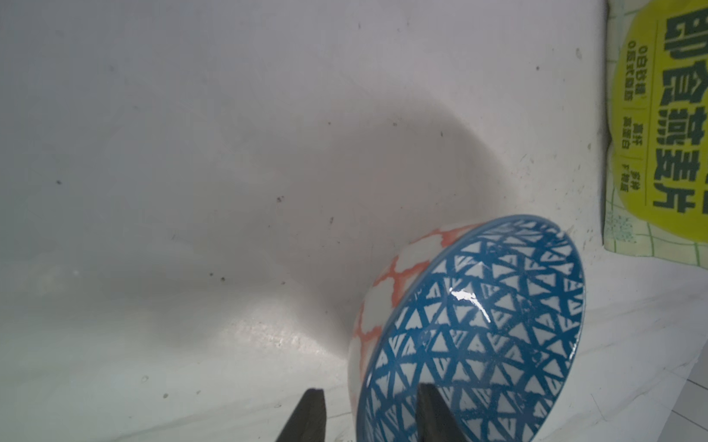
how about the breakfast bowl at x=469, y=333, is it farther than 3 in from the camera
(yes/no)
yes

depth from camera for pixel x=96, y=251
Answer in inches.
approximately 3.7 in

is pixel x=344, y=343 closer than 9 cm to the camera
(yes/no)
no

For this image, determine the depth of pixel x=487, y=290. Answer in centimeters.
approximately 15.6 cm

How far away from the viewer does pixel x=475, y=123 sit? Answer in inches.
approximately 6.0 in

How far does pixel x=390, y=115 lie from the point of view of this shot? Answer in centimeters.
approximately 12.9 cm

